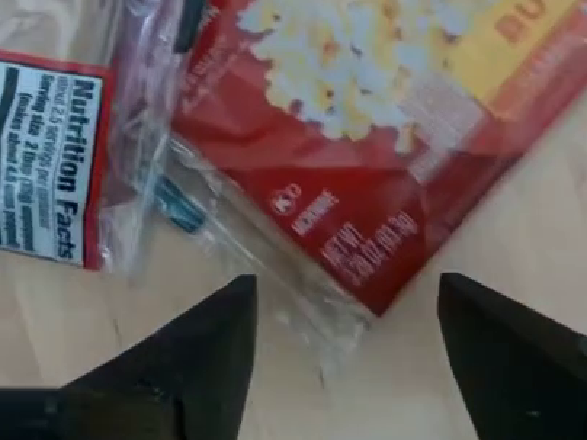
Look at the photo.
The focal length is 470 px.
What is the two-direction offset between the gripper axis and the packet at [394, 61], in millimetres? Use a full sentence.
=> The alignment correction needed for the packet at [394, 61] in gripper coordinates is 9 mm to the right and 51 mm up.
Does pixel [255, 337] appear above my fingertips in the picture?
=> No.
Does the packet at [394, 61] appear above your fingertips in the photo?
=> Yes.
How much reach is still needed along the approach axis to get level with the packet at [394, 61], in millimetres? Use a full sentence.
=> Measured along the approach axis, the fingertips are short of the packet at [394, 61] by 7 mm.
